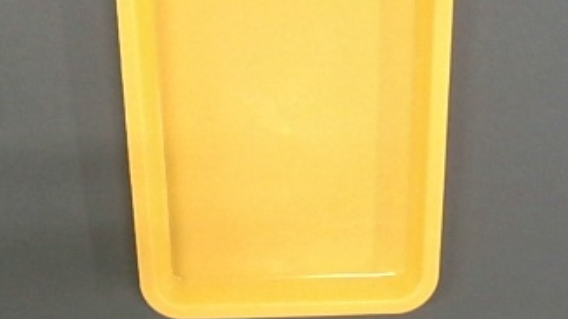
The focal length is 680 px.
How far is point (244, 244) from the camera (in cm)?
62.0
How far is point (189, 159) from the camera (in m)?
0.596
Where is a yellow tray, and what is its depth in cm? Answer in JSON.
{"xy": [286, 54], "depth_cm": 57.2}
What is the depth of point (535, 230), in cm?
62.2
